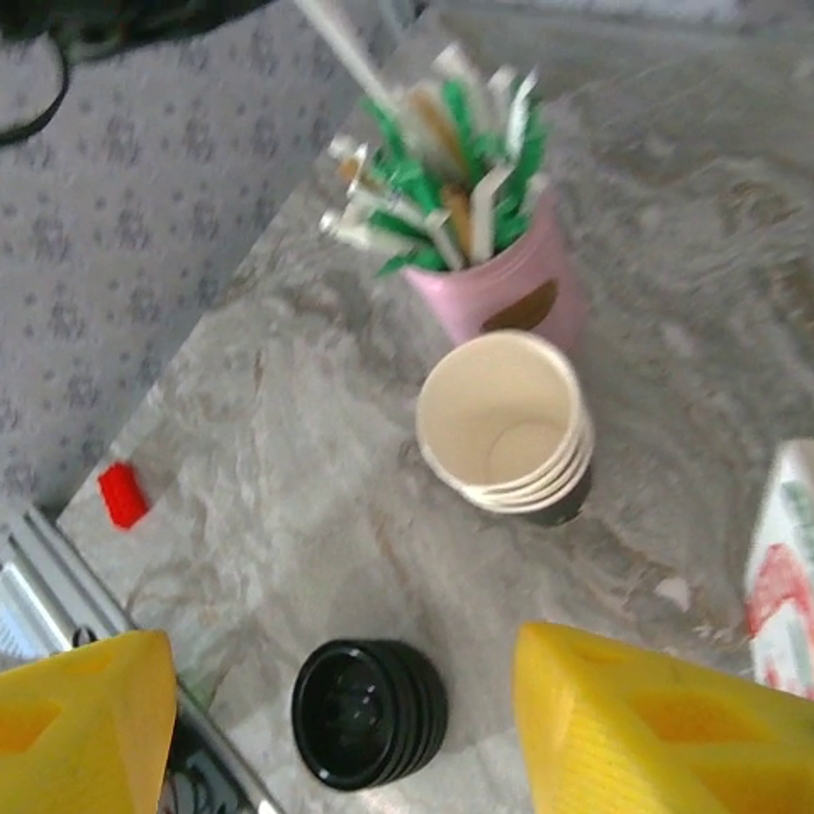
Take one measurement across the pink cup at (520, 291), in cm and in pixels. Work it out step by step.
True span: about 9.4 cm
Opposite edges: (447, 332), (568, 265)
Apparent span = sqrt((568 - 447)^2 + (332 - 265)^2) = 138 px
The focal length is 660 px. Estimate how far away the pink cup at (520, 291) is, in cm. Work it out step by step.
Distance from the camera = focal length * true span / apparent span = 660 * 9.4 / 138 = 45.0 cm
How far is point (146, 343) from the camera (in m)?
0.757
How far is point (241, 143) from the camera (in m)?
0.725
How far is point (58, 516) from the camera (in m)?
0.749
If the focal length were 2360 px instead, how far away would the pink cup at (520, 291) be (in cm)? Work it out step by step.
Distance from the camera = focal length * true span / apparent span = 2360 * 9.4 / 138 = 160.8 cm
